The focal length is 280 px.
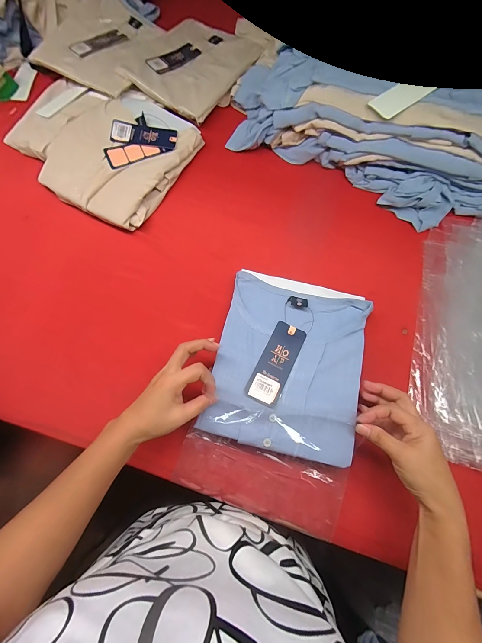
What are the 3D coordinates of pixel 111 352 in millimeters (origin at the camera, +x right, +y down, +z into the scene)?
(-214, 50, 454)

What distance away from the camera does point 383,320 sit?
0.464 m

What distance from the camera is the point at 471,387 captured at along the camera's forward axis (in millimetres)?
408

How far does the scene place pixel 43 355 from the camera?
44.6cm

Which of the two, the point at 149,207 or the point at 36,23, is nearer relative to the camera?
the point at 149,207

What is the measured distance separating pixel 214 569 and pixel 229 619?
4.8 centimetres

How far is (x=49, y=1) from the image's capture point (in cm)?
59.7

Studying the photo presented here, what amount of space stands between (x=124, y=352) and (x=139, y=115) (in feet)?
1.521

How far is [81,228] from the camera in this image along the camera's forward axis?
1.635ft

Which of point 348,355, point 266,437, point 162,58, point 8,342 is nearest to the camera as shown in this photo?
point 266,437

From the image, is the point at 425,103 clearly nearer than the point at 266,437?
No

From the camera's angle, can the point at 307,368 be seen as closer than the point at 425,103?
Yes

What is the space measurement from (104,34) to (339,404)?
0.913 meters

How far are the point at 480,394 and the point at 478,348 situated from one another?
72mm

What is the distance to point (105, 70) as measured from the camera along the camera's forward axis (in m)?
0.569

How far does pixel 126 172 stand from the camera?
508 mm

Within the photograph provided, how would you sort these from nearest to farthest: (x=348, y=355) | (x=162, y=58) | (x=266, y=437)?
1. (x=266, y=437)
2. (x=348, y=355)
3. (x=162, y=58)

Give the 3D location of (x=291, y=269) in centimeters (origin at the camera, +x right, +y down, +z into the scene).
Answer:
(9.4, -9.6, 51.1)

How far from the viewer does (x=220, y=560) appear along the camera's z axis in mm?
241

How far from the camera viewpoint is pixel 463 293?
0.457 metres

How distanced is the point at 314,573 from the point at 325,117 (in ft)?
2.338

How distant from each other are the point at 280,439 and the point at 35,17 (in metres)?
0.989

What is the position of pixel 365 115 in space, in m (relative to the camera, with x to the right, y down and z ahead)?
(0.213, -0.351, 0.470)
